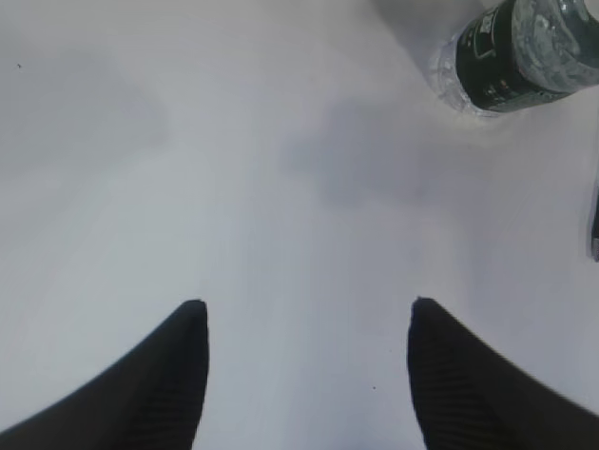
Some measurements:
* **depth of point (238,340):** 10.9 inches
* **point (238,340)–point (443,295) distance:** 5.1 inches
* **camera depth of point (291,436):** 11.2 inches
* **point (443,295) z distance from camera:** 11.7 inches
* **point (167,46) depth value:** 10.2 inches
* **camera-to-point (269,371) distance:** 11.0 inches
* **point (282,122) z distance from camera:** 10.7 inches
